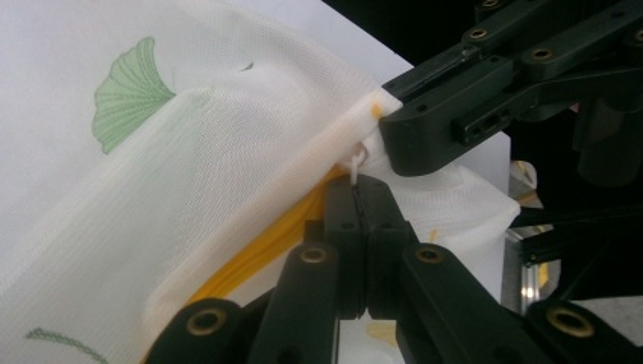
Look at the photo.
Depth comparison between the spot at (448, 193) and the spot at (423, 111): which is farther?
The spot at (448, 193).

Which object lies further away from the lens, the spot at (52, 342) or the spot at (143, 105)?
The spot at (143, 105).

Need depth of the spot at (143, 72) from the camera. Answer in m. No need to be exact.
0.16 m.

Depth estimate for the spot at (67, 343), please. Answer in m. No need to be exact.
0.10 m.

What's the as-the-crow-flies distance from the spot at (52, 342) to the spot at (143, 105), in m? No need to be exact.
0.10 m.

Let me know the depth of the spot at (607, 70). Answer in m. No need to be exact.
0.12 m.

